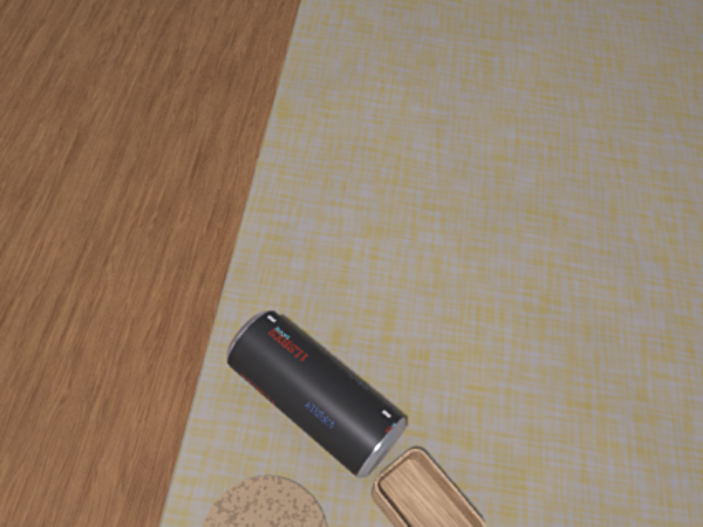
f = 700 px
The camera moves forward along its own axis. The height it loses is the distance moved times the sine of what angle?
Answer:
58°
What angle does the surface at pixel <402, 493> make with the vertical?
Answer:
90°
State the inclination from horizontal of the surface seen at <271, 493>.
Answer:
0°
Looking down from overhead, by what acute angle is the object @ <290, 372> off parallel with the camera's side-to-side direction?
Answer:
40°
